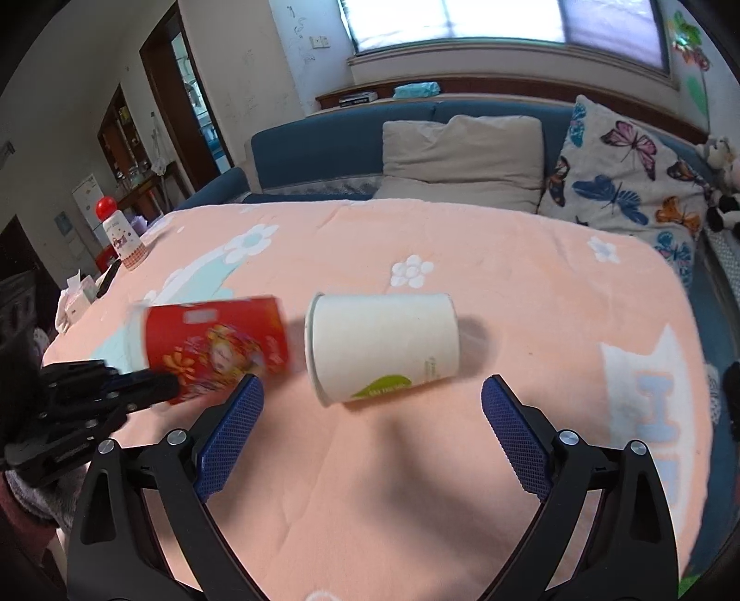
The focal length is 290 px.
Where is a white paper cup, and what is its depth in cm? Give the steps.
Location: (368, 347)
Opposite edges: (305, 349), (459, 349)
Size in the image = 459 − 305 = 154 px
Real size ≈ 8.5 cm
Depth = focal length × real size / size in the image = 290 × 8.5 / 154 = 16.0 cm
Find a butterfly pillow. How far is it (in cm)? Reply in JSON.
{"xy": [597, 165], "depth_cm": 57.0}
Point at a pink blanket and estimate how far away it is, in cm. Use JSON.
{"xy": [394, 497], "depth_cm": 13.5}
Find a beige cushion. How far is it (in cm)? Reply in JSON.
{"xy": [466, 149], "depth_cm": 78.8}
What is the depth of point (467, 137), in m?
0.771
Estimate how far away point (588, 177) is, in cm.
60.0
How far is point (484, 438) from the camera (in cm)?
14.8
